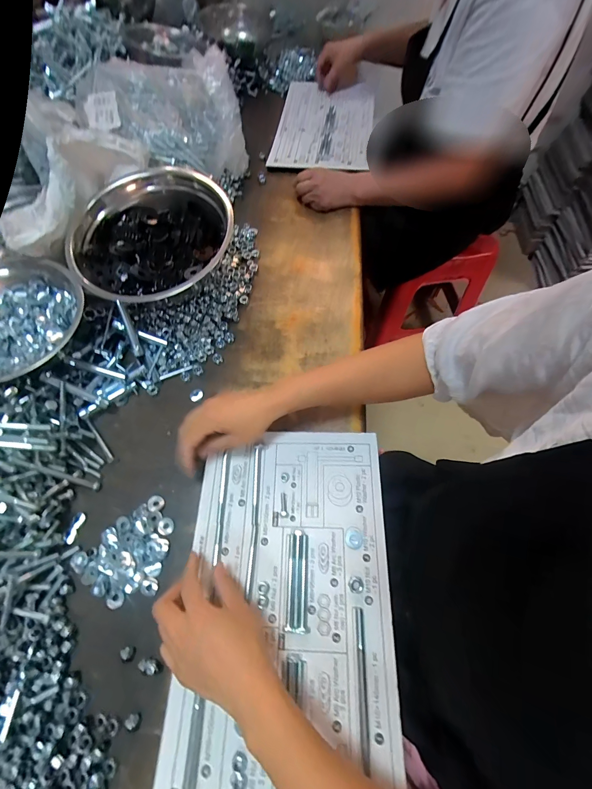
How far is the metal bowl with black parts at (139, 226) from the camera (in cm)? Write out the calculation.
Edge pixels: (66, 239), (231, 239)
Actual size ≈ 24.9 cm
Size in the image = 231 - 66 = 165 px
Focal length ≈ 330 px
Distance from the camera = focal length · actual size / size in the image = 330 · 24.9 / 165 = 49.8 cm
